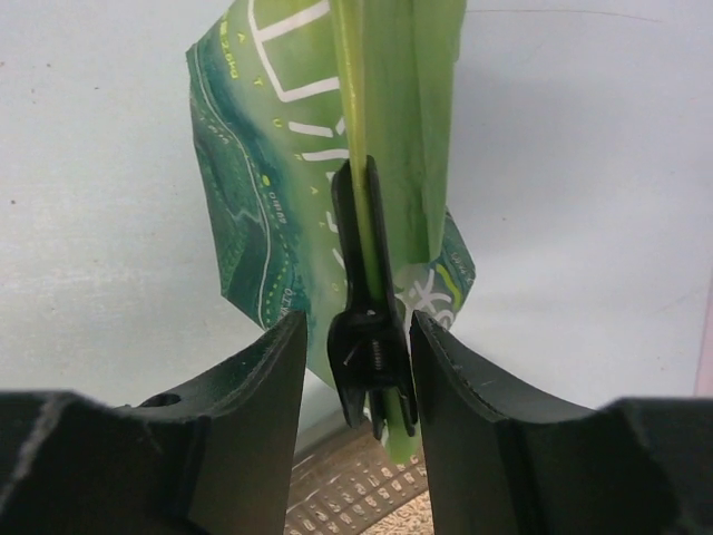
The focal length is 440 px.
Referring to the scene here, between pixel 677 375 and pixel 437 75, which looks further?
pixel 677 375

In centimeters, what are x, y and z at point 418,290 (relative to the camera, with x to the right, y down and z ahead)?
(2.6, 0.9, 19.7)

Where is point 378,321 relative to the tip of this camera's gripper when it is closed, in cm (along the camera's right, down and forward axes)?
(0.6, -0.3, -2.7)

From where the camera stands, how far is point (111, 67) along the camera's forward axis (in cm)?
26.6

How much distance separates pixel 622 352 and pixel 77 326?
0.46 m

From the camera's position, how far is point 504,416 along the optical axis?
0.06 meters

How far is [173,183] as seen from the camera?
0.29 m

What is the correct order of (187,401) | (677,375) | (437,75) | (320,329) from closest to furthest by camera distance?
(187,401) < (437,75) < (320,329) < (677,375)

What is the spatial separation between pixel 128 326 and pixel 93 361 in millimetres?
35

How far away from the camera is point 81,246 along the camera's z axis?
28.2 cm

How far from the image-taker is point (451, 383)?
0.09m

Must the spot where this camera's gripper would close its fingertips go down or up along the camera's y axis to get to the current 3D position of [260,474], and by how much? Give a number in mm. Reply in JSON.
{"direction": "down", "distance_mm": 23}

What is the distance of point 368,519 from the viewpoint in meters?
0.30

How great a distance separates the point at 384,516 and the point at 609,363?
0.26m

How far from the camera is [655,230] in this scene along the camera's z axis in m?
0.40

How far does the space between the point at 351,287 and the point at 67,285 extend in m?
0.25

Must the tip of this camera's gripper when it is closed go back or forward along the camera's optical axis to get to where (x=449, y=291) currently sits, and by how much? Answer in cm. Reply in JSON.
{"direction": "forward", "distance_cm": 5.8}

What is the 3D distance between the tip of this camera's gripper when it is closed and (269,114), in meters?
0.08

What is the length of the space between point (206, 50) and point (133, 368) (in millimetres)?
235

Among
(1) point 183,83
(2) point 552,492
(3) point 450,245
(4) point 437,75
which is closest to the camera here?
(2) point 552,492

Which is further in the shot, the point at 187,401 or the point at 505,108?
the point at 505,108

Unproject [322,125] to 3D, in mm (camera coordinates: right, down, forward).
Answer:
(-12, -46, 139)

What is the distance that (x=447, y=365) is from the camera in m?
0.10

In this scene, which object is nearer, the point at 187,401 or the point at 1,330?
the point at 187,401

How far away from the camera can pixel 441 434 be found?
0.314 ft

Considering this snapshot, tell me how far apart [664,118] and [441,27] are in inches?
12.55

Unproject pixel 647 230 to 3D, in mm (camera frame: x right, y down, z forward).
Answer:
(261, -37, 393)
